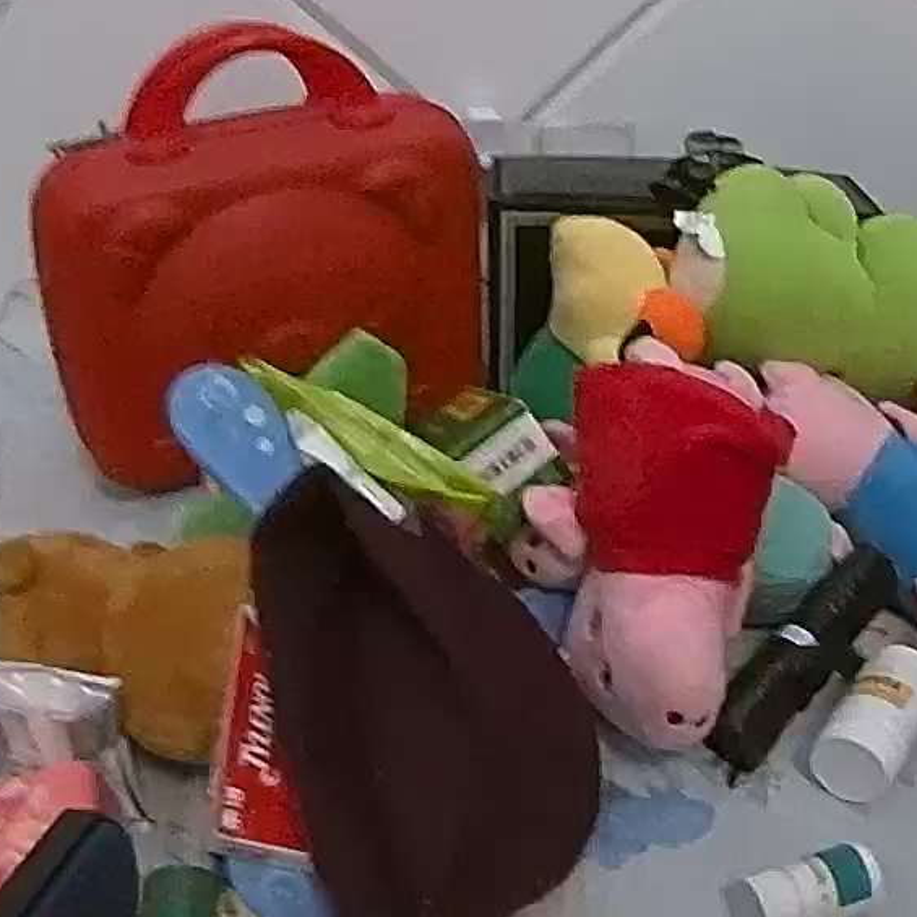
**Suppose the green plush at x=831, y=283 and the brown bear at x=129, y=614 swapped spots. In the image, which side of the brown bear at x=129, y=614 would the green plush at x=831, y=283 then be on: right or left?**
left

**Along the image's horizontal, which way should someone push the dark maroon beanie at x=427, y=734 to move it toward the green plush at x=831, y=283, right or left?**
right

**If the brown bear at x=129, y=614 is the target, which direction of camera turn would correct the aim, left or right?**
left

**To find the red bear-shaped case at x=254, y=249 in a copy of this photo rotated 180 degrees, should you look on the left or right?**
right

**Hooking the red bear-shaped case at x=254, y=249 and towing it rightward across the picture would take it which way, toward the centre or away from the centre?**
toward the centre

